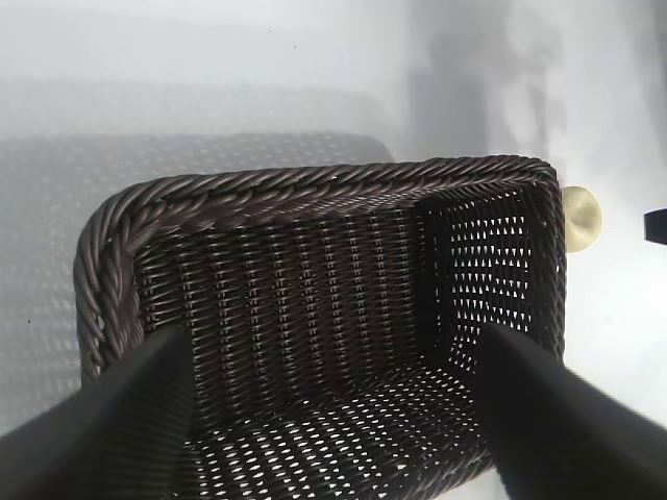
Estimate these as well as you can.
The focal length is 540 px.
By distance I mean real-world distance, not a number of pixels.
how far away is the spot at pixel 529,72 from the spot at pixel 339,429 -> The spot at pixel 339,429 and the spot at pixel 529,72 sit about 33.8 cm from each other.
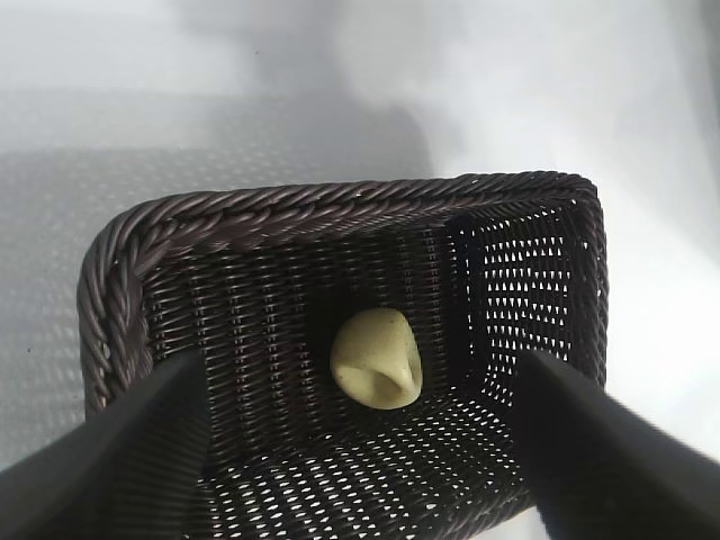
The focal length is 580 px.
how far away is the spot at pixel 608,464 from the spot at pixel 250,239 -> The spot at pixel 250,239 and the spot at pixel 608,464 sit about 26.2 cm from each other.
